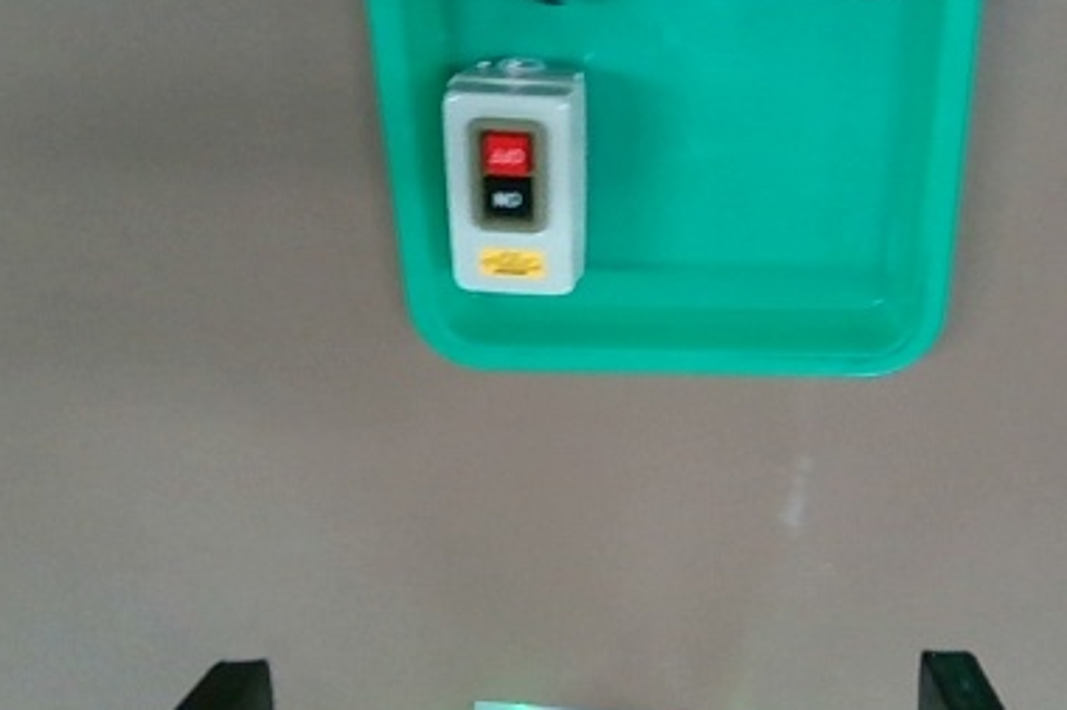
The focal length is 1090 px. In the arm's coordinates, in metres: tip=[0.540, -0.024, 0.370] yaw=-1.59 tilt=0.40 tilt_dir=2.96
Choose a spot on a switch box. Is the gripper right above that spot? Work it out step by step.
Switch box: pixel (515, 113)
Spot straight below the gripper: (699, 19)
Offset right in the picture ≈ -0.078 m
Offset up in the picture ≈ -0.026 m
Picture right, in the arm's axes = (cos(yaw), sin(yaw)) = (cos(-1.59), sin(-1.59)) = (-0.019, -1.000)
Picture up, in the arm's axes = (-sin(yaw), cos(yaw)) = (1.000, -0.019)
Move = offset right × picture right + offset up × picture up = -0.078 × (-0.019, -1.000) + (-0.026) × (1.000, -0.019) = (-0.025, 0.078) m
Target = tip + move = (0.540, -0.024) + (-0.025, 0.078) = (0.515, 0.054) m
Length of the move = √((-0.025)² + 0.078²) = 0.082 m
Lined up (within 0.02 m)? 0.082 ≥ 0.02, so no
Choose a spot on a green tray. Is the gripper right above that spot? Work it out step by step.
Green tray: pixel (779, 113)
Spot straight below the gripper: (699, 19)
Offset right in the picture ≈ 0.037 m
Offset up in the picture ≈ -0.045 m
Picture right, in the arm's axes = (cos(yaw), sin(yaw)) = (cos(-1.59), sin(-1.59)) = (-0.019, -1.000)
Picture up, in the arm's axes = (-sin(yaw), cos(yaw)) = (1.000, -0.019)
Move = offset right × picture right + offset up × picture up = 0.037 × (-0.019, -1.000) + (-0.045) × (1.000, -0.019) = (-0.046, -0.036) m
Target = tip + move = (0.540, -0.024) + (-0.046, -0.036) = (0.494, -0.060) m
Length of the move = √((-0.046)² + (-0.036)²) = 0.058 m
Lined up (within 0.02 m)? 0.058 ≥ 0.02, so no
